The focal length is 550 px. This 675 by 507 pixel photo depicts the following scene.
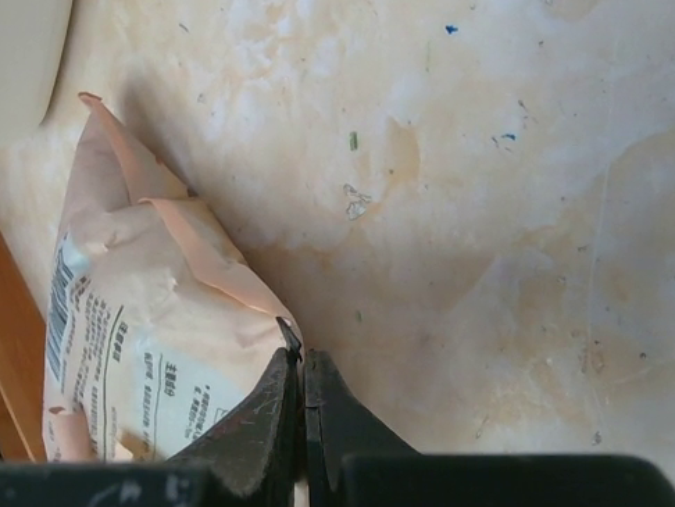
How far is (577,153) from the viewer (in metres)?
0.137

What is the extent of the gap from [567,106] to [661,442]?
0.284 ft

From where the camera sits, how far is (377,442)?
8.3 centimetres

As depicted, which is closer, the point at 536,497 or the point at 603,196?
the point at 536,497

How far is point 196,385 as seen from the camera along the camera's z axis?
182 mm

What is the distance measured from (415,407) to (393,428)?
0.015 meters

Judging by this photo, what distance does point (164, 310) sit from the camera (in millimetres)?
185

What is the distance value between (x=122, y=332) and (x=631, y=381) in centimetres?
16.4

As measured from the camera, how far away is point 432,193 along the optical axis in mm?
167

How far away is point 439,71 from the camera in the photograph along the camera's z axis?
0.520 ft

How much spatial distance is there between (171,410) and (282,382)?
0.325 ft

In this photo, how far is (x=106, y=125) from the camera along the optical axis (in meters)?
0.234

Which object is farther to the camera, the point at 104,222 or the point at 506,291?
the point at 104,222

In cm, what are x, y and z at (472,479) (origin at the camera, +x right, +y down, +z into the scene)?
(0.8, 1.4, 3.3)

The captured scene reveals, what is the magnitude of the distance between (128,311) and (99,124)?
9.4 centimetres

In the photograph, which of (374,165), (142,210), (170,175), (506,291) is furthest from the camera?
(170,175)

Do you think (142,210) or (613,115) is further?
(142,210)

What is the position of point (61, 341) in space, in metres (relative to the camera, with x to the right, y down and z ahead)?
(-0.117, 0.037, 0.224)

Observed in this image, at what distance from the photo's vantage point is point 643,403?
0.444 ft

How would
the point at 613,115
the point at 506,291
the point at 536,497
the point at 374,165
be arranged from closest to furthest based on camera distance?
the point at 536,497 < the point at 613,115 < the point at 506,291 < the point at 374,165

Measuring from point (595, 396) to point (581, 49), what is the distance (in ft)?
0.287

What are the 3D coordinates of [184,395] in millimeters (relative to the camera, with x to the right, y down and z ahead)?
(-54, 50, 187)

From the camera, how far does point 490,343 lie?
6.37 inches
